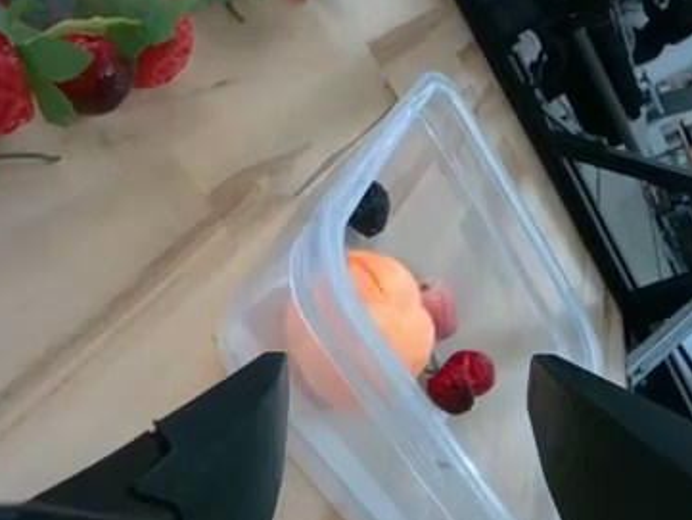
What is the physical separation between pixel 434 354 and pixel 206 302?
15.4 cm

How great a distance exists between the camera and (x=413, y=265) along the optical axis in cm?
34.0

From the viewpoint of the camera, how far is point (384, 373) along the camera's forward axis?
15.5 centimetres

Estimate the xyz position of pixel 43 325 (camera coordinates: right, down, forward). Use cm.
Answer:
(-7.8, 1.7, 15.9)

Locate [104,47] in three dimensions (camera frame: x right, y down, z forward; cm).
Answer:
(-7.0, -6.2, 18.1)

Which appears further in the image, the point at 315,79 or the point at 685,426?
the point at 315,79

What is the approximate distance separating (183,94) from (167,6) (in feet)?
0.142

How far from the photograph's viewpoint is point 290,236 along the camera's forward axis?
10.25 inches

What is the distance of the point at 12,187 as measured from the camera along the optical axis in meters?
0.166

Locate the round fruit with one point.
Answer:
[376,309]

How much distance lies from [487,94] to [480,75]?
0.065 ft

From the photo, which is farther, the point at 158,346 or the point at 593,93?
the point at 593,93

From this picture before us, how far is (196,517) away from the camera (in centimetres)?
6.3

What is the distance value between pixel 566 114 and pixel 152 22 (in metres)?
0.615

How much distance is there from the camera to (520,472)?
1.183ft

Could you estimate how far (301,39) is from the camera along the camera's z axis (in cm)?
33.1

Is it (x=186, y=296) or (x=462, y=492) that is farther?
(x=186, y=296)

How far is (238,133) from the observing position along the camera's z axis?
0.841 ft
